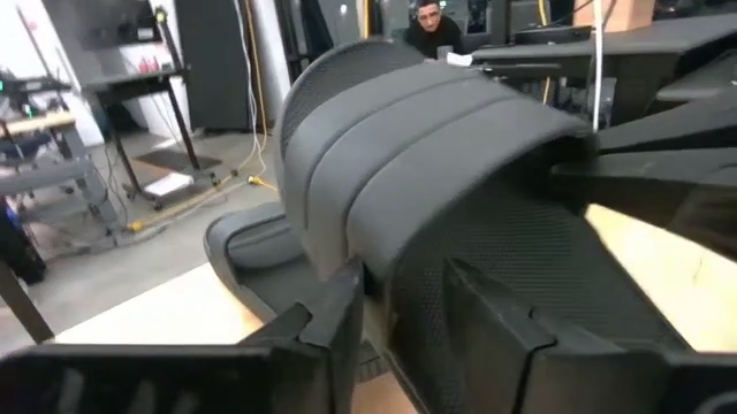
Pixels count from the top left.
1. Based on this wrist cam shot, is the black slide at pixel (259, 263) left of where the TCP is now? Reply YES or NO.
YES
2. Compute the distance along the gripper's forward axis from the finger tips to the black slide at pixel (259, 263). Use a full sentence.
Counting only the direction the gripper points, the black slide at pixel (259, 263) is ahead of the jaw tips by 16.0 centimetres.
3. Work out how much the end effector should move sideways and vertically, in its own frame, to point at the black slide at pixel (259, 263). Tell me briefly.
Move 9.7 centimetres left and 8.1 centimetres down.
